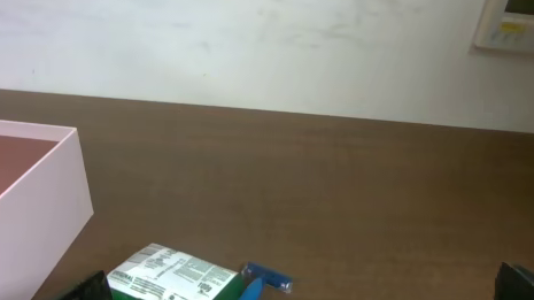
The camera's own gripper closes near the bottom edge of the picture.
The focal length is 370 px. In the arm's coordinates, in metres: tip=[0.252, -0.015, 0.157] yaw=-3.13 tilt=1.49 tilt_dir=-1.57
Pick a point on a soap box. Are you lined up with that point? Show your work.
Soap box: at (173, 286)
Going straight down, the gripper lands: below the image
Offset right in the image ≈ -0.065 m
Offset up in the image ≈ 0.109 m
Image right, in the arm's axes = (cos(yaw), sin(yaw)) = (cos(-3.13), sin(-3.13)) = (-1.000, -0.012)
Image up, in the arm's axes = (-sin(yaw), cos(yaw)) = (0.012, -1.000)
Move = offset right * image right + offset up * image up = -0.065 * (-1.000, -0.012) + 0.109 * (0.012, -1.000) = (0.066, -0.108) m
Goal = tip + move = (0.252, -0.015) + (0.066, -0.108) = (0.318, -0.123) m
Length of the move = sqrt(0.066^2 + (-0.108)^2) = 0.127 m
Lined up (within 0.02 m)? 0.127 >= 0.02, so no
